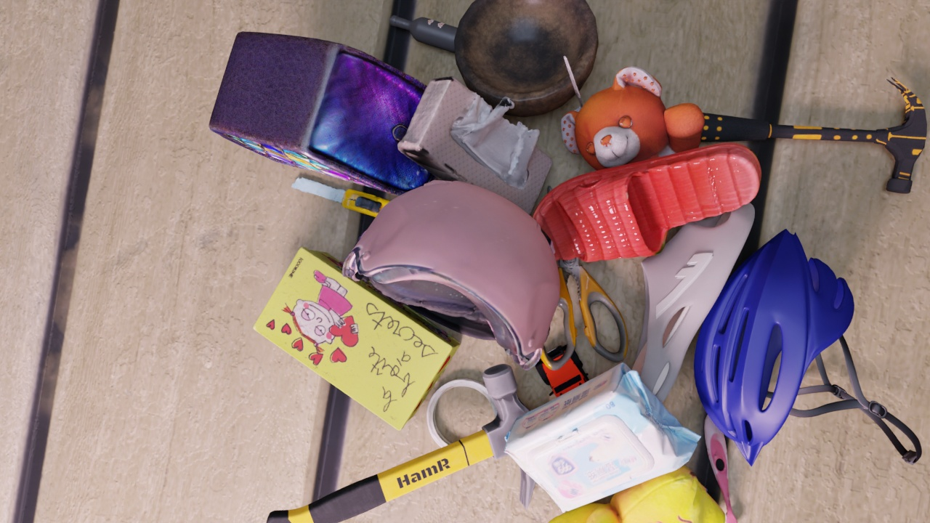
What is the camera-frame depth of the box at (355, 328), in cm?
81.0
